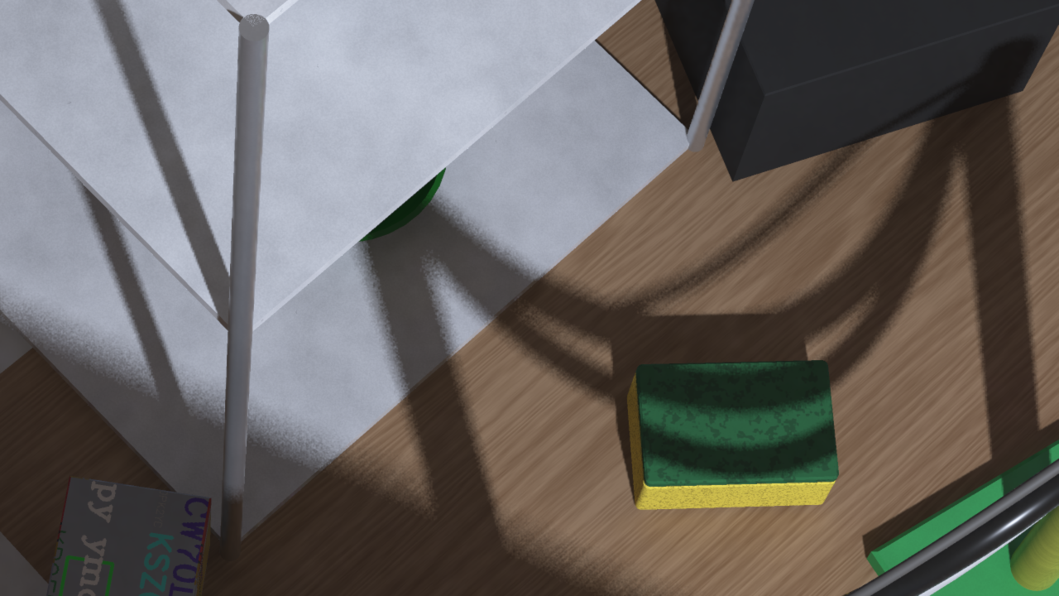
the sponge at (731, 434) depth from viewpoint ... 1.52 metres
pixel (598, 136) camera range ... 1.61 metres
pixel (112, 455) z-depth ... 1.53 metres
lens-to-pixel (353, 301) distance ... 1.56 metres
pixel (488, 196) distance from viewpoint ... 1.59 metres
